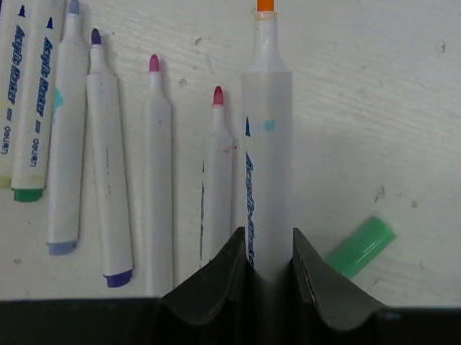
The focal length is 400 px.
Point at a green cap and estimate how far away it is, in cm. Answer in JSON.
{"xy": [356, 253], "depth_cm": 16.4}
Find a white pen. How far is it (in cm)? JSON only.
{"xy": [105, 122], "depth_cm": 16.8}
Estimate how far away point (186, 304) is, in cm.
7.7
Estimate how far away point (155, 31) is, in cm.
17.0
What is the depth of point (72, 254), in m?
0.182
